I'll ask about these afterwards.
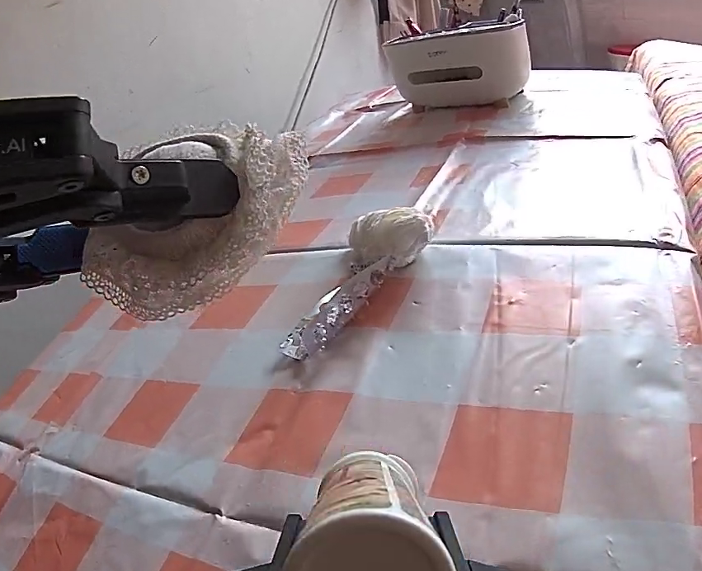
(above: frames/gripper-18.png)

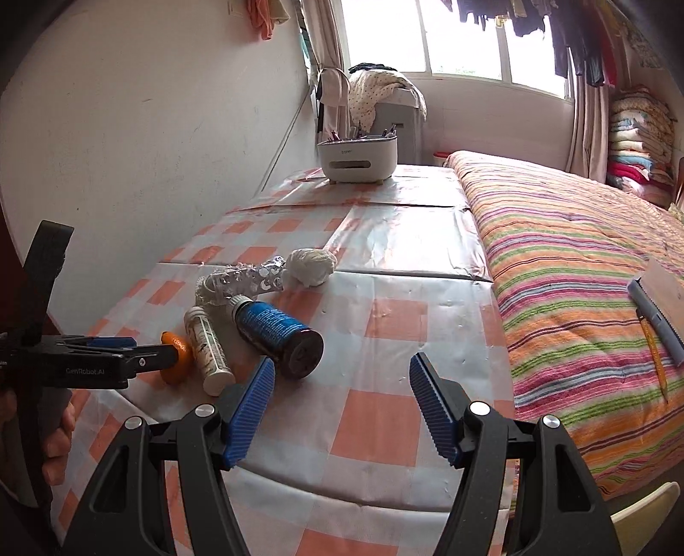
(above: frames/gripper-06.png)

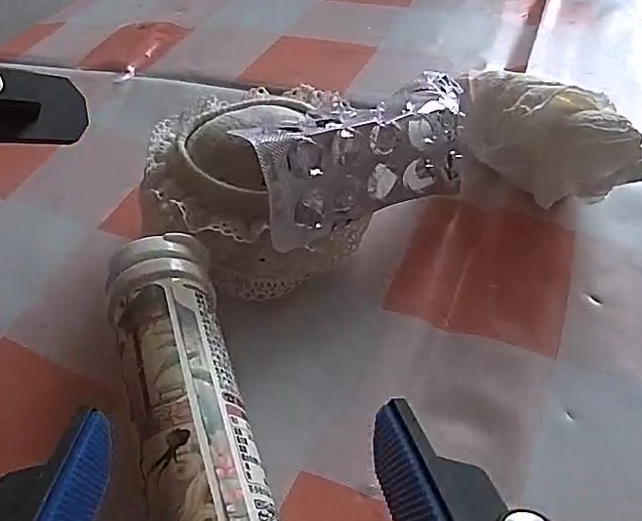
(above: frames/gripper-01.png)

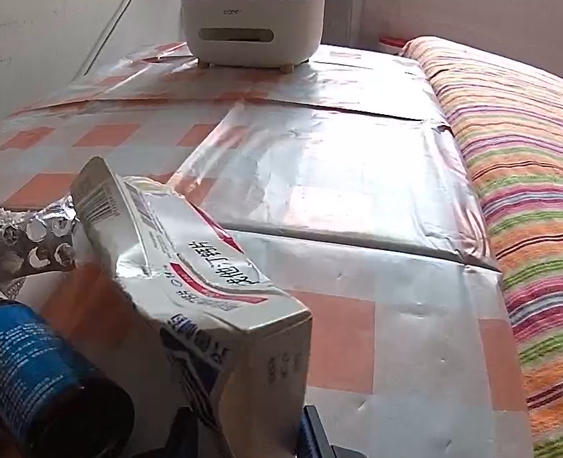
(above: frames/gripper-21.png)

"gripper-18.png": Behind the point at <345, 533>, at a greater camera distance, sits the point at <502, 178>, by 0.383 m.
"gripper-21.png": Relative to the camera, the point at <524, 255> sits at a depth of 0.279 m.
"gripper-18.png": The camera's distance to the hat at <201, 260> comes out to 0.159 m.
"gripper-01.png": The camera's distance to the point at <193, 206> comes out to 0.177 m.
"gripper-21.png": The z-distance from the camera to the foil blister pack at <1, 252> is 0.178 m.
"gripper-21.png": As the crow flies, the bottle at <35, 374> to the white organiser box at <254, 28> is 0.548 m.
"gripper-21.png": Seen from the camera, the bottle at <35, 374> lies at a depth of 0.108 m.
